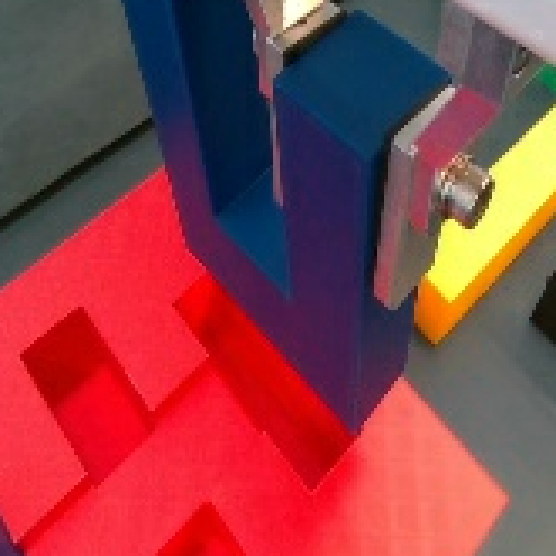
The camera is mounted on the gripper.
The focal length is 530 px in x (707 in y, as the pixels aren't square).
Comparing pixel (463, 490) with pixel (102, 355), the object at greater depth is pixel (102, 355).
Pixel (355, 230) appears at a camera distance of 128 millimeters.
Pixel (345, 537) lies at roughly 219 millimeters from the camera.
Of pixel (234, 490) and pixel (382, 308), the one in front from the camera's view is pixel (382, 308).
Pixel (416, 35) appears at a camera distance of 475 millimeters.
